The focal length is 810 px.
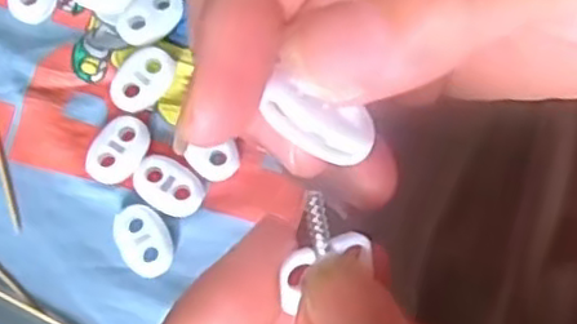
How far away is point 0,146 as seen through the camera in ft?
0.826

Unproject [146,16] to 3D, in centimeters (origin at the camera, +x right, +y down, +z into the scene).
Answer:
(-4.5, -4.6, 26.1)

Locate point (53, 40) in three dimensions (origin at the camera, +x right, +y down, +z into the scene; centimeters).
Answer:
(-7.5, -3.8, 26.1)

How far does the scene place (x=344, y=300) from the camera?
5.32 inches

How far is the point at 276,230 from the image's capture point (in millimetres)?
140

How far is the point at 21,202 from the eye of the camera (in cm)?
24.7

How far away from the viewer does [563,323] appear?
0.188m

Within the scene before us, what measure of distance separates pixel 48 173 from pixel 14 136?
0.053 feet

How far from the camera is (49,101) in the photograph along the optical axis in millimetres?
254

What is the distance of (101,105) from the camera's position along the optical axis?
256mm

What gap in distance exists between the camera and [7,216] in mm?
245

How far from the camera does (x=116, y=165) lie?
246 mm

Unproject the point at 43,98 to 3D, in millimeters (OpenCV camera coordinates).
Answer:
(-77, -20, 255)
